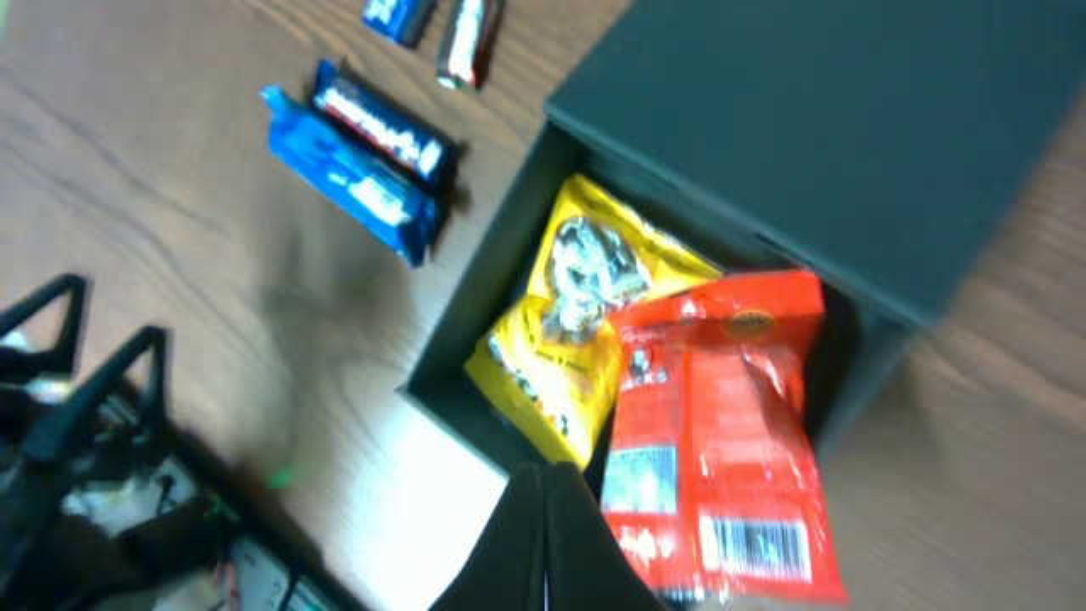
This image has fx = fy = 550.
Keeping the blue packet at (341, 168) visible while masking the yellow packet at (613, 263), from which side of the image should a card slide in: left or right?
right

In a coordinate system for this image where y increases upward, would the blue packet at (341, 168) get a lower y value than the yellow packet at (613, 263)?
no

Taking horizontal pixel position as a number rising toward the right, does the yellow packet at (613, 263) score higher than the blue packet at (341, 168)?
yes

